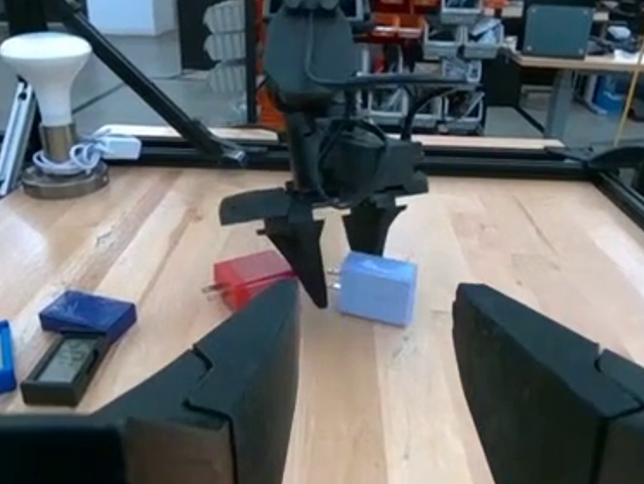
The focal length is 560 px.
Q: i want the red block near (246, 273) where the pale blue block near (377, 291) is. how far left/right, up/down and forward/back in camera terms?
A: 10.4 centimeters to the right, then 1.1 centimeters down, then 1.8 centimeters back
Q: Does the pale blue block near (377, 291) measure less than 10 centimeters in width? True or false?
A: true
